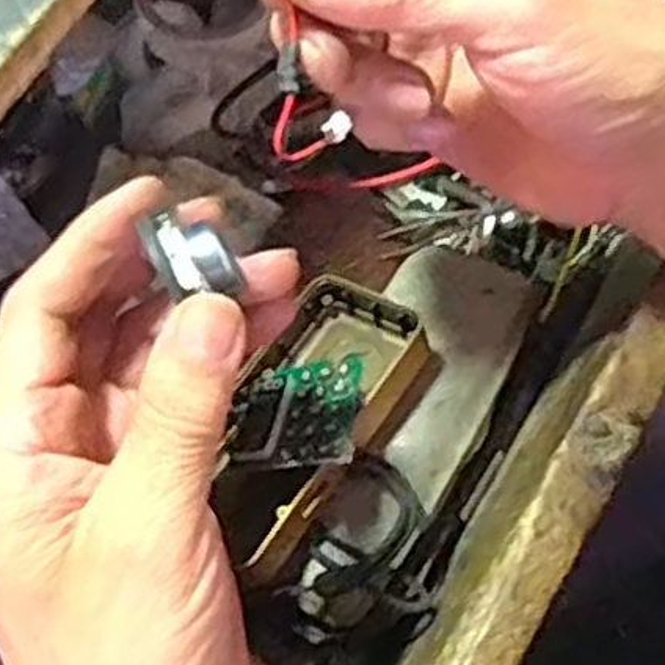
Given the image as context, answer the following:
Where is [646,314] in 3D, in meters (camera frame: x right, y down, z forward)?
(0.098, -0.007, 0.334)

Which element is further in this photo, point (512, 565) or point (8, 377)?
point (512, 565)

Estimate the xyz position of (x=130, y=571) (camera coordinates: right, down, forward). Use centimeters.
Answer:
(-4.6, 5.4, 23.0)

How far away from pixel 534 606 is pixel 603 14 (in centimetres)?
16.6

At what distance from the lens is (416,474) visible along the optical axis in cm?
36.5

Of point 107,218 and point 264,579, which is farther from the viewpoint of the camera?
point 264,579

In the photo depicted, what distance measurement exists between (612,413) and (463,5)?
0.449 ft

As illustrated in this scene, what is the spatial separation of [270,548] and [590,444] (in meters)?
0.105

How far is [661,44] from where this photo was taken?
264 mm

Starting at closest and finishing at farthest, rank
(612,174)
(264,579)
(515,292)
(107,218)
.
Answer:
(107,218)
(612,174)
(264,579)
(515,292)

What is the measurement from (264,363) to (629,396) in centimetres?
13.1

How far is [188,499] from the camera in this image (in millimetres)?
237

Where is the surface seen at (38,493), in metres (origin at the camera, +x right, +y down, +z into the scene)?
(-0.070, 0.038, 0.237)

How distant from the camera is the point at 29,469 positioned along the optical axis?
0.778 ft

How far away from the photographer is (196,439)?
0.239 metres

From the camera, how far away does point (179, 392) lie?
24.0 cm

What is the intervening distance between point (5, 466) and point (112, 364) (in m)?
0.056

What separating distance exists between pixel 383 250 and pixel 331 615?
0.479 ft

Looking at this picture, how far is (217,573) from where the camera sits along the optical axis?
24.1 centimetres

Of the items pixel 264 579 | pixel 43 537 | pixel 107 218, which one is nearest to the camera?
pixel 43 537

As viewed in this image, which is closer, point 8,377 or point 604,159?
point 8,377

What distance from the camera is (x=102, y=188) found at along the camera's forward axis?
0.422 meters

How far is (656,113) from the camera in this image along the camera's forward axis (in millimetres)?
267
